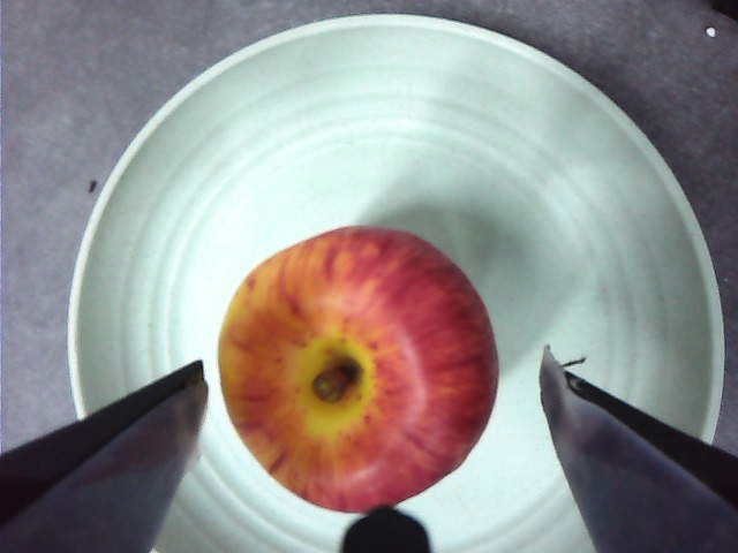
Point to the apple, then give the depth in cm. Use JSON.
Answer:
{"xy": [358, 369], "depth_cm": 12.7}

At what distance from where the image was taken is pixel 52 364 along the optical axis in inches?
8.19

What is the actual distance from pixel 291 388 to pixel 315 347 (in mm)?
12

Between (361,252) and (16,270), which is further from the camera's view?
(16,270)

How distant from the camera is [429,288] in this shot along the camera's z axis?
0.127 meters

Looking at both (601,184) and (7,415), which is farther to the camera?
(7,415)

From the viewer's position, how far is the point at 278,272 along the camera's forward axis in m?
0.136

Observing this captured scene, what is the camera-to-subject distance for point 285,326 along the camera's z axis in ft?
0.425

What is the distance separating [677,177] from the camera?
0.167 metres

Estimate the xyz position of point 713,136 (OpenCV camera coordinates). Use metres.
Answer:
(0.106, -0.044, 0.166)

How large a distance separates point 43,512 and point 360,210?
0.437ft

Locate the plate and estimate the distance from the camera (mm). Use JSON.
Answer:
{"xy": [552, 183], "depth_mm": 174}

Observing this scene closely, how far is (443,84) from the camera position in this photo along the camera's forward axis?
0.171 metres

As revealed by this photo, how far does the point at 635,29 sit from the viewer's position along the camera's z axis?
169 mm

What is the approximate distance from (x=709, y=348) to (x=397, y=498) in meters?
0.099

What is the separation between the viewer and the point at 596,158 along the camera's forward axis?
16.1cm

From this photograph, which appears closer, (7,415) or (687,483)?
(687,483)

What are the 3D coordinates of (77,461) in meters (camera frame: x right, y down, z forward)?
(-0.046, 0.029, 0.081)

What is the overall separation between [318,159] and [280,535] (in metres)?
0.138
